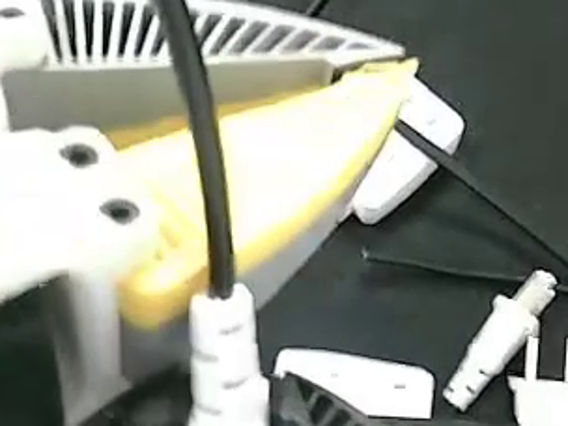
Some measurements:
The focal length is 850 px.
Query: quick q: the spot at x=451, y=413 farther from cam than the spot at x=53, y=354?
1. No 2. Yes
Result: 2
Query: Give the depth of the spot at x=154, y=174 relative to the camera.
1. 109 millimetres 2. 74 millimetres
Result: 1
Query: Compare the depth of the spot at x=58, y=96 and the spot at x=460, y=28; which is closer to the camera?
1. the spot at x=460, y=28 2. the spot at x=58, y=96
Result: 2
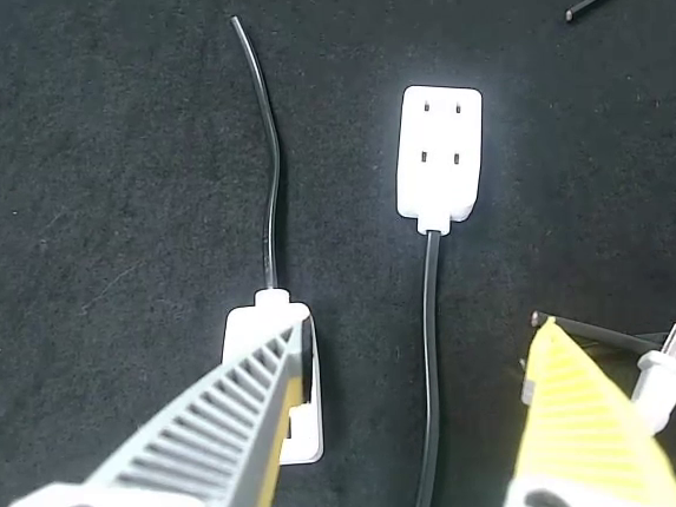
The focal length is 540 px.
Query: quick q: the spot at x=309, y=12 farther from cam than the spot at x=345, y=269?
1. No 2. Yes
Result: 2
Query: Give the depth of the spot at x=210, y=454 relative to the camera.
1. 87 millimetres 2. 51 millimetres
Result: 1
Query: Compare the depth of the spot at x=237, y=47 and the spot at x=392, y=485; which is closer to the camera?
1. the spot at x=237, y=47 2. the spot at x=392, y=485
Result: 2
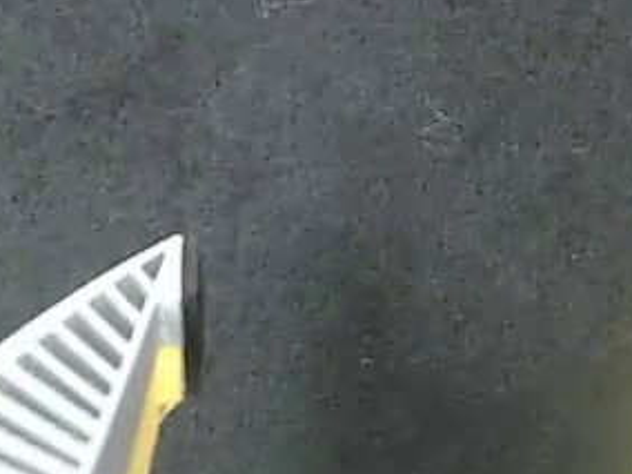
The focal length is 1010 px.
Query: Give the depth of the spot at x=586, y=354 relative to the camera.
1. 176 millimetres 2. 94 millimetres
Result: 1
